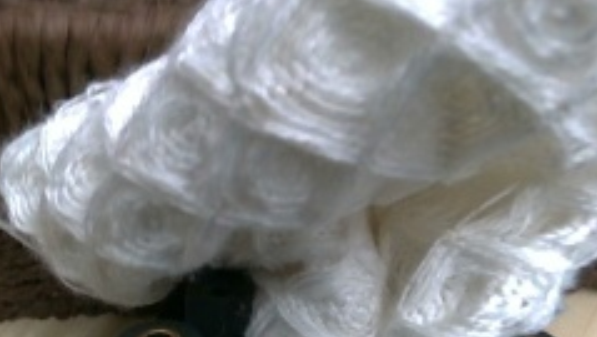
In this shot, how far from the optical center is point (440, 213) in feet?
0.219

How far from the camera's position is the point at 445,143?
58mm

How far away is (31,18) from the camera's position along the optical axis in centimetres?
7.0

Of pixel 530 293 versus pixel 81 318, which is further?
pixel 81 318

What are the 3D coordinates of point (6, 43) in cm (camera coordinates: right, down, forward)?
(-4.3, -1.8, 7.7)

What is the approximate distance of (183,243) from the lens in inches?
2.56

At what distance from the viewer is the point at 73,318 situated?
0.165 meters

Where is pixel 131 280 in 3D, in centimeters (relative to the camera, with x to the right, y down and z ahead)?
(-2.2, 1.5, 6.9)

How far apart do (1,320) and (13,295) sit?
0.019 metres

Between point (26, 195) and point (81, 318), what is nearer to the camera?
point (26, 195)

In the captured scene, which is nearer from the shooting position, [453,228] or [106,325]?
[453,228]

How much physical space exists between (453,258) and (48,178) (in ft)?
0.163

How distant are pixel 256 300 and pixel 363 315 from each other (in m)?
0.015

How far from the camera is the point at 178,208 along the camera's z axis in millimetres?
61

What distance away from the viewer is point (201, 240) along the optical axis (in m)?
0.065

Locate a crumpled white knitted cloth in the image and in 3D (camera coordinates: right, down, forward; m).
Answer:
(378, 168), at (0.008, 0.000, 0.059)

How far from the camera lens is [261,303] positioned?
0.073 m
